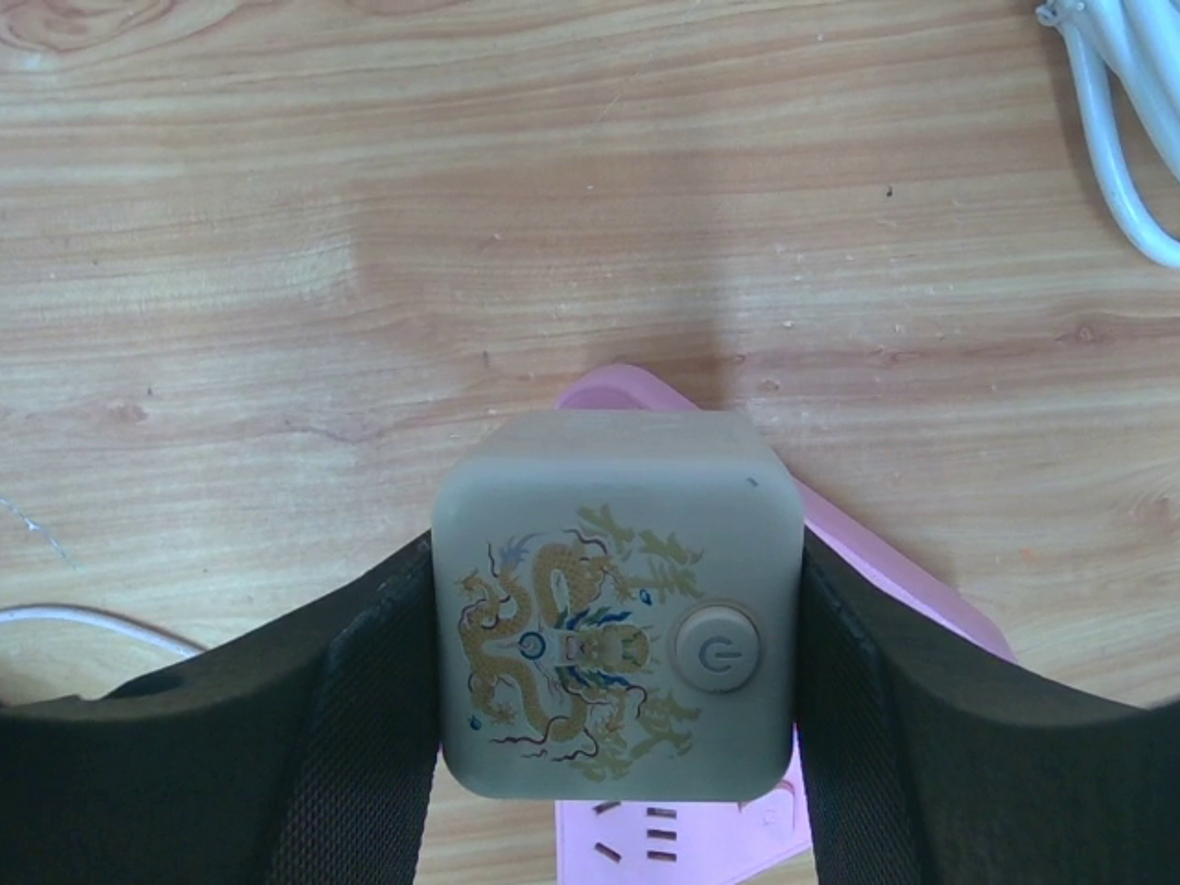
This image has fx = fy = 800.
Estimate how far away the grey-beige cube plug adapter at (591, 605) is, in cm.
12.4
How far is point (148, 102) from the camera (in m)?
0.197
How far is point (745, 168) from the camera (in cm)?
20.7
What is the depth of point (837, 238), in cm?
21.1
